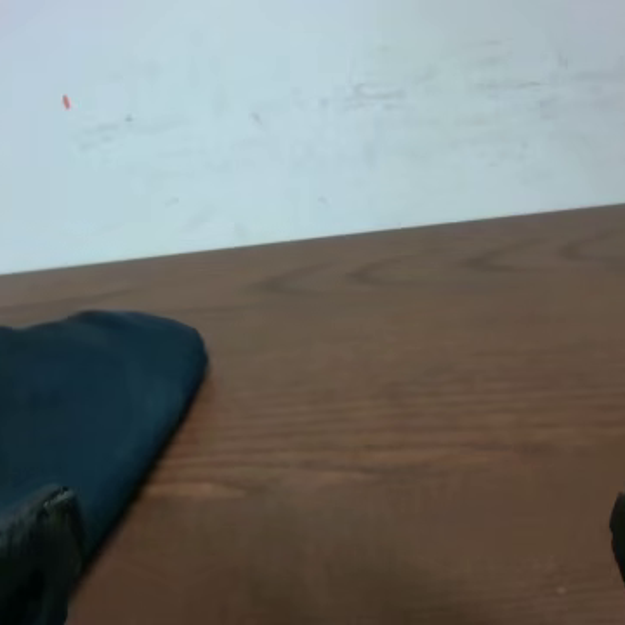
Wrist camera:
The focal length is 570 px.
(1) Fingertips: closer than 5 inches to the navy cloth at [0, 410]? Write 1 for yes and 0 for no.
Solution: 0
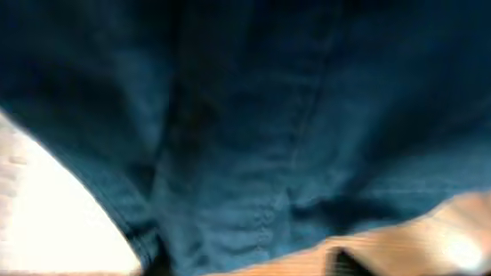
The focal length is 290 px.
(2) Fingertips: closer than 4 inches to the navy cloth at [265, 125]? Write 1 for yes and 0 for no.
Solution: 1
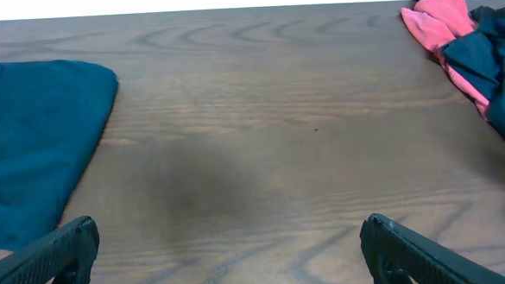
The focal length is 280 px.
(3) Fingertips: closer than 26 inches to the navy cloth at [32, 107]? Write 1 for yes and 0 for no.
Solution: 1
